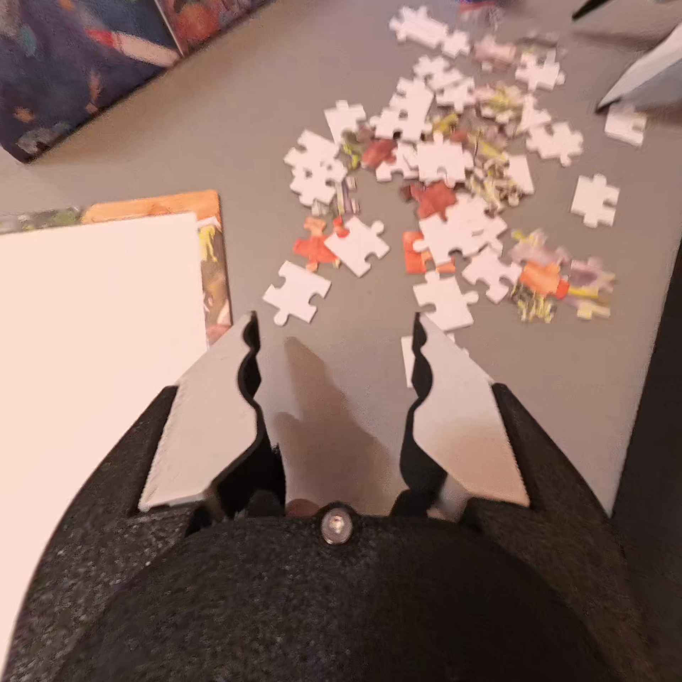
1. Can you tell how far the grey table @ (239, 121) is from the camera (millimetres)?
223mm
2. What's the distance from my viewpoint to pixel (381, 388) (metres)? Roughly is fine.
0.17m
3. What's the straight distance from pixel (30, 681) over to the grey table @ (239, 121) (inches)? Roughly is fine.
11in
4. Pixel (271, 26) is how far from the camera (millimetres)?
254mm
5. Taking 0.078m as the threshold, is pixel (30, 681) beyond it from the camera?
no
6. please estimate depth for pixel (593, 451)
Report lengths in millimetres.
167mm
